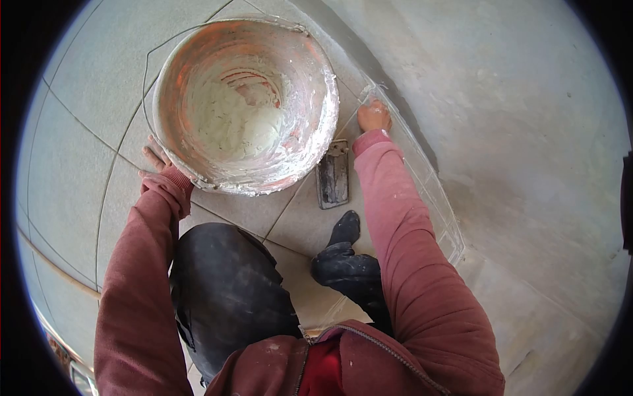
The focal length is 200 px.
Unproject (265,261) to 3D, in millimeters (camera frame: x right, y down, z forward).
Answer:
(-95, 91, 296)

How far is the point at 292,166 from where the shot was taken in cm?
28.2

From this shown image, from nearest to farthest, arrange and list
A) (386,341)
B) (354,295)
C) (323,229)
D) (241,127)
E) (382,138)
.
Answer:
1. (386,341)
2. (241,127)
3. (382,138)
4. (354,295)
5. (323,229)

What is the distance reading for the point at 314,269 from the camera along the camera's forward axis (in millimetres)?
520

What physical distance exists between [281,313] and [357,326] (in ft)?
0.483

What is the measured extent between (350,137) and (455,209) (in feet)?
2.324

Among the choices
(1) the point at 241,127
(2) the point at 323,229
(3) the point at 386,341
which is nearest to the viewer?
(3) the point at 386,341

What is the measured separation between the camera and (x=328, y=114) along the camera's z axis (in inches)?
10.38

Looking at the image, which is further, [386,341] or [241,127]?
[241,127]

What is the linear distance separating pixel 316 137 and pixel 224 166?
141 mm

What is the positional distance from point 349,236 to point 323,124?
0.334 metres

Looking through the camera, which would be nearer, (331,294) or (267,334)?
(267,334)

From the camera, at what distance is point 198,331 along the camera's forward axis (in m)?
0.198

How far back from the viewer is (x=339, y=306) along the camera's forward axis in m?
0.716

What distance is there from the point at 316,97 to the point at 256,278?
0.274 metres

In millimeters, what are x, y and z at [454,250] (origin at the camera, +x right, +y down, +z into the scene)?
(860, 321, 1145)

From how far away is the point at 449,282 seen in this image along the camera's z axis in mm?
179

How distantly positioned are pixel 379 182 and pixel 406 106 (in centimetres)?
26.4

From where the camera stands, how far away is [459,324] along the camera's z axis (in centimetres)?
12.8

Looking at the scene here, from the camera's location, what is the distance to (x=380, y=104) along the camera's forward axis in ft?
1.291

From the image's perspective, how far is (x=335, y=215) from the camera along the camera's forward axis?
0.532m

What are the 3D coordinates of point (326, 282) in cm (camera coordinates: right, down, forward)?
(0.0, 19.7, 47.6)

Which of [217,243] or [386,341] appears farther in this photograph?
[217,243]
